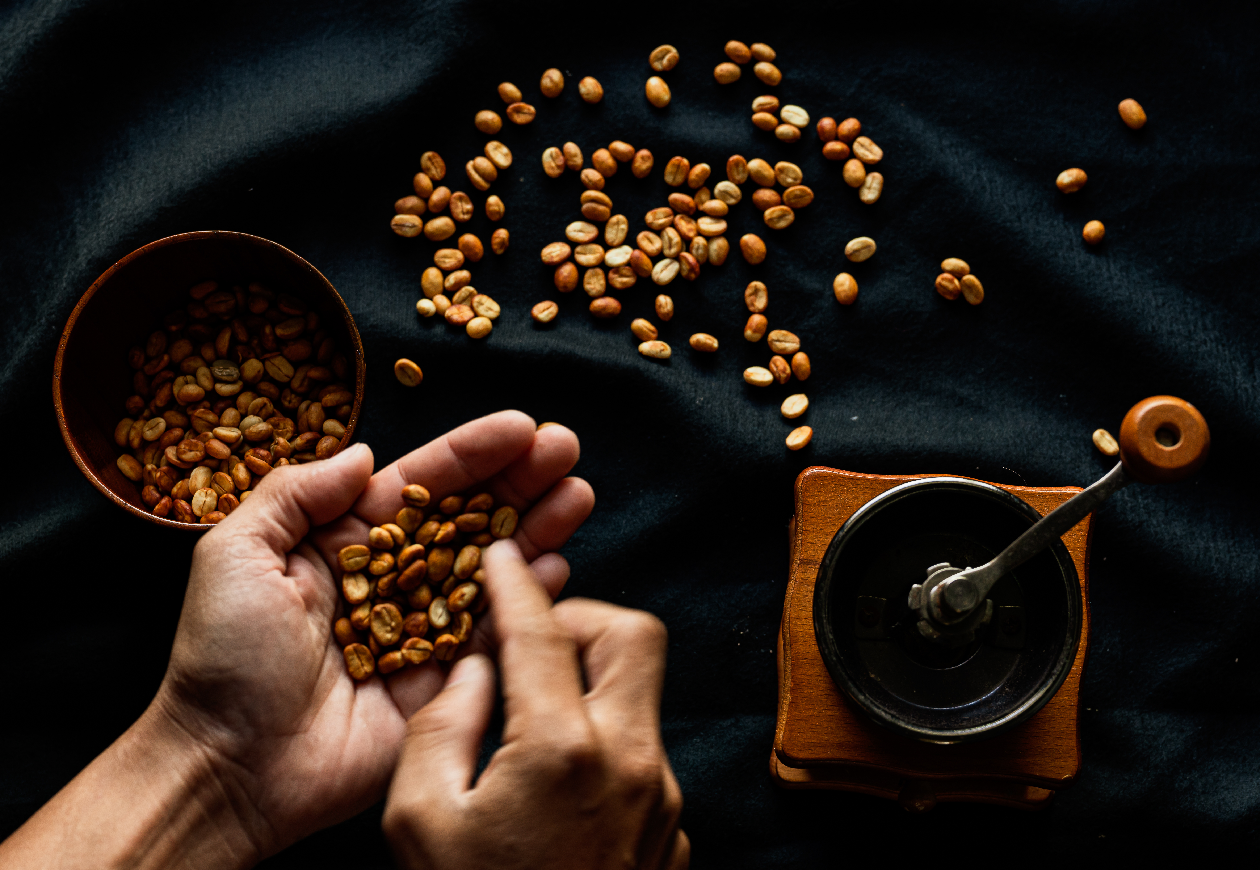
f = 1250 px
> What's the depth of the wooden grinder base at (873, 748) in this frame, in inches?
I'd estimate 17.6in.
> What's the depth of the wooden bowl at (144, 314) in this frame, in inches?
I'd estimate 18.6in.
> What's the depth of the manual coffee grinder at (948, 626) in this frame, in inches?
I'd estimate 16.4in.
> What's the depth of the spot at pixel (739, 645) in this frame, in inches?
I'd estimate 19.6in.
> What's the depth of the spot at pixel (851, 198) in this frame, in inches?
I'd estimate 20.4in.
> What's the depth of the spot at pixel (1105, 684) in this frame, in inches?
I'd estimate 19.8in.
